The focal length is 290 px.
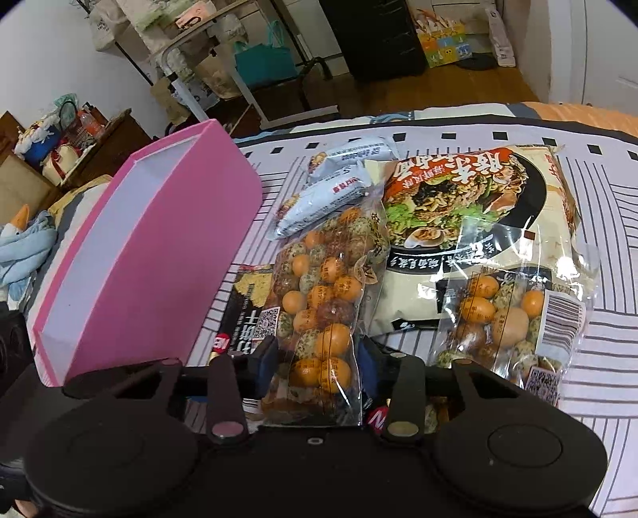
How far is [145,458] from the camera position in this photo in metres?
0.043

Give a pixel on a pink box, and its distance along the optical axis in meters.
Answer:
[159, 255], 0.224 meters

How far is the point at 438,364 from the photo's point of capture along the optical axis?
13.8 centimetres

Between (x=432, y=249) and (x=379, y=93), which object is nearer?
(x=432, y=249)

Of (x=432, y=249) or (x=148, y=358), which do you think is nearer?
(x=432, y=249)

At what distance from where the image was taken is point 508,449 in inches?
1.69

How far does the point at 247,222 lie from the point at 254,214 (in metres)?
0.013

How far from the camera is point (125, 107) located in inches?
50.28

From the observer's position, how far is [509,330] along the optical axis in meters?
0.120

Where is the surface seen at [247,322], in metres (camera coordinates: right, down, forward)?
(-0.052, 0.037, 0.227)

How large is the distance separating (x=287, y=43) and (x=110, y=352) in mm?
1527

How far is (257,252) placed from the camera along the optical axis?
0.284 metres

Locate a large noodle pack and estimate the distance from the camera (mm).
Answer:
(471,222), 158 mm

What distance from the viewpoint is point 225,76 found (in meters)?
1.166

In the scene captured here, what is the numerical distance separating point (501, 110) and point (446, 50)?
4.060 feet

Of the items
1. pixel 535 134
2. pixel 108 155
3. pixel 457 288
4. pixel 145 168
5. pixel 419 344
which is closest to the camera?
pixel 457 288

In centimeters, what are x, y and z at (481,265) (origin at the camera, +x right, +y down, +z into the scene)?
(9.5, -0.6, 14.9)

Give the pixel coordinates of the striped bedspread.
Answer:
(598, 351)

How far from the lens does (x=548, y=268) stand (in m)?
0.126

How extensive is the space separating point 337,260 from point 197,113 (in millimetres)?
977
